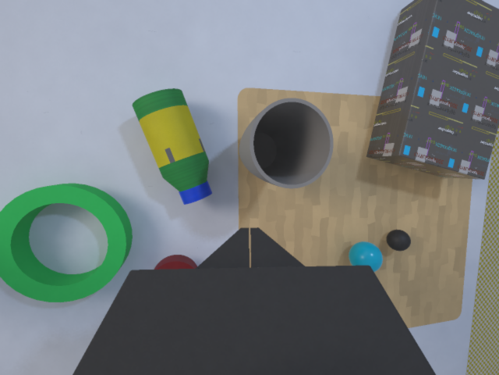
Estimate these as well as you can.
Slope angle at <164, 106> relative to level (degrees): 8
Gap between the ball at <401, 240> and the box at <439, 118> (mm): 80
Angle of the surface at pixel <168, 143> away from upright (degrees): 77
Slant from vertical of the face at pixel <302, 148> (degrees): 6
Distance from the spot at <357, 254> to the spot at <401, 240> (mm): 62
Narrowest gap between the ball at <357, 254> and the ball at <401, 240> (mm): 22
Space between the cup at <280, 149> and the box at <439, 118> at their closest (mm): 107
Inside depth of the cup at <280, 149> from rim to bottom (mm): 96
